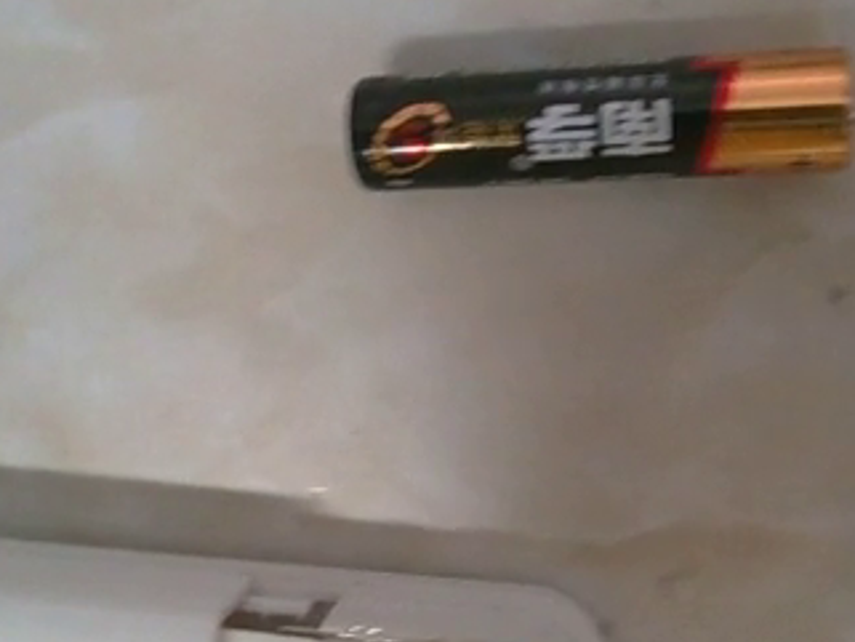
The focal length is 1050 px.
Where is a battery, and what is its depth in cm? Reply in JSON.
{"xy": [744, 113], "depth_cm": 8.6}
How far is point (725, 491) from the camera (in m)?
0.103
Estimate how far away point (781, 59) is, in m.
0.086
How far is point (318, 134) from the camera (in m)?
0.101
